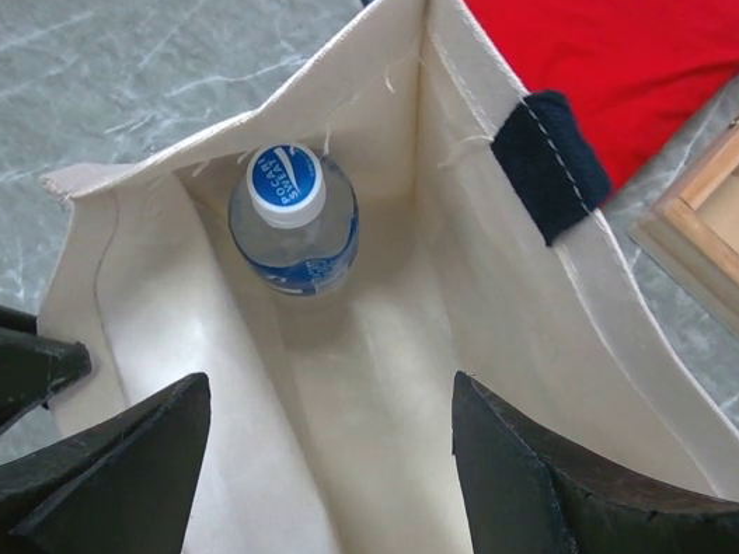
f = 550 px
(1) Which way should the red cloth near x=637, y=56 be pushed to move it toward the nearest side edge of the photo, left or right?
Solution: right
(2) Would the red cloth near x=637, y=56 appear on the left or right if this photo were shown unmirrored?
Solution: right
